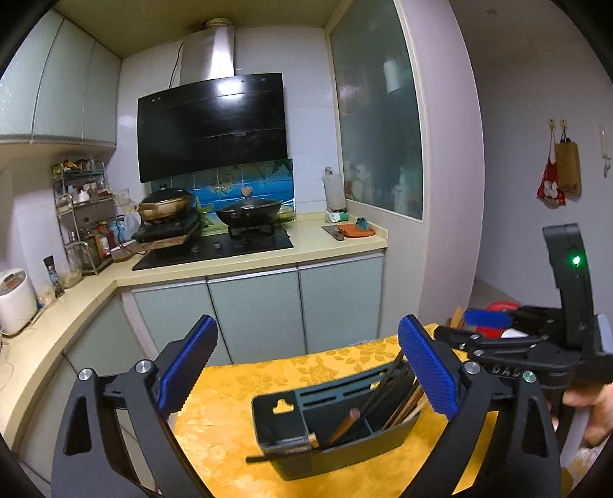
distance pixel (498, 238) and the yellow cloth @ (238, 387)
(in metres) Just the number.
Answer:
2.151
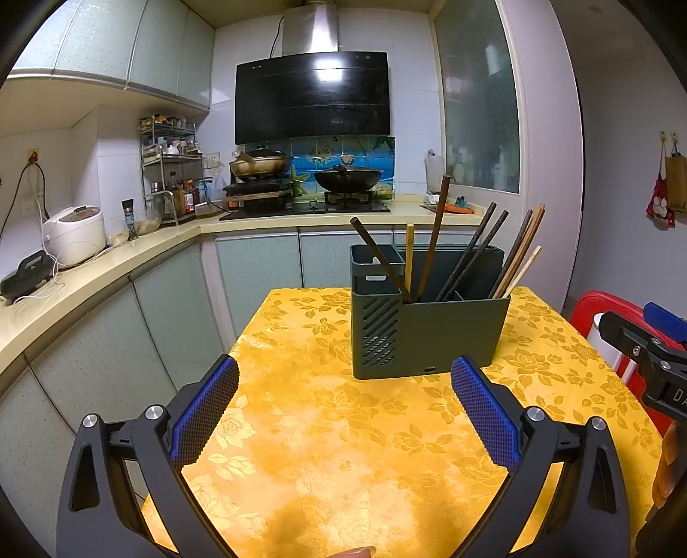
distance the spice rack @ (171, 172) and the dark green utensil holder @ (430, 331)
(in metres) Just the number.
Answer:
1.401
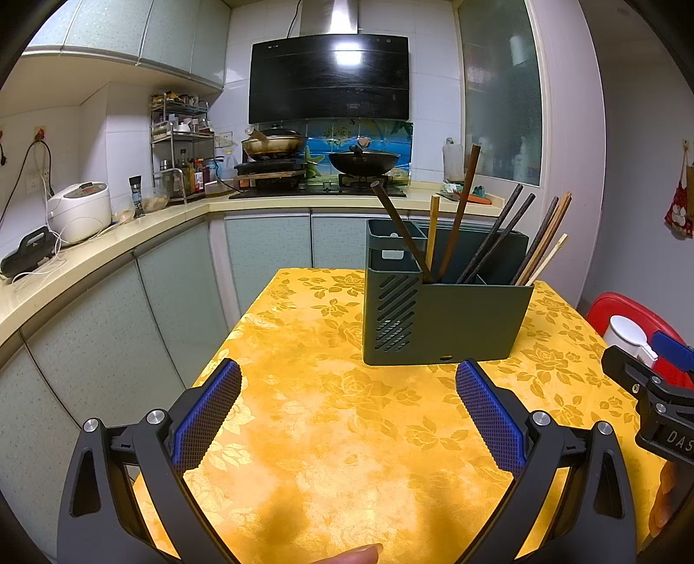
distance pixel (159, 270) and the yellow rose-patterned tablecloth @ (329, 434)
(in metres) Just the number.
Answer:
0.766
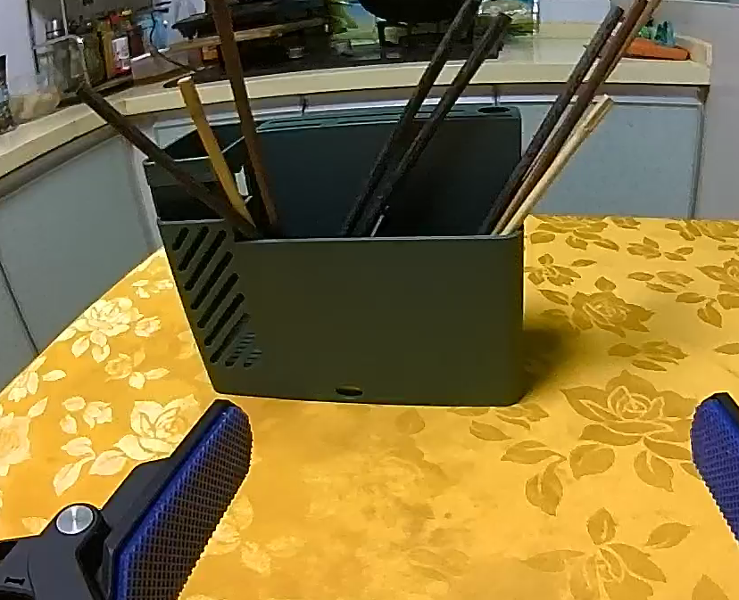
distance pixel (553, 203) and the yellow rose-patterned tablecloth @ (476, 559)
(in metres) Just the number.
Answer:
0.853
